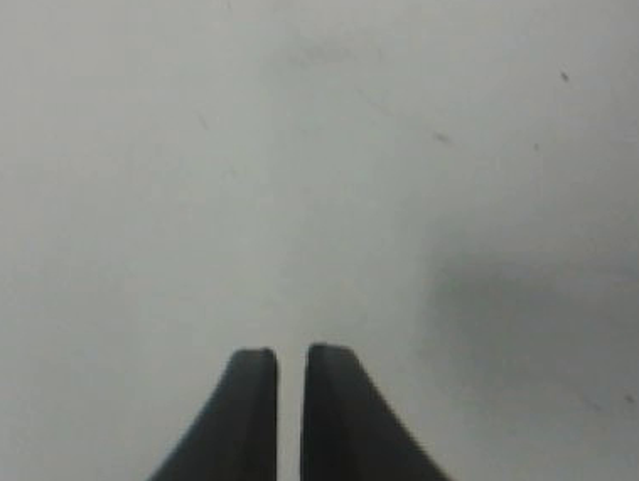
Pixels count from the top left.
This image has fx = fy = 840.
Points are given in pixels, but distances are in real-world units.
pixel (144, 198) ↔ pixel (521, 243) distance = 8.8 centimetres.
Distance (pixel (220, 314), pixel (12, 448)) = 6.5 centimetres.
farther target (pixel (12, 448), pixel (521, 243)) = Pixel (12, 448).
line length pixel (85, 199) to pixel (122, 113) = 2.3 centimetres.
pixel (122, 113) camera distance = 20.2 centimetres.
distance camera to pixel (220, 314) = 19.6 centimetres.
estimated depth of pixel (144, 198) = 20.1 centimetres.
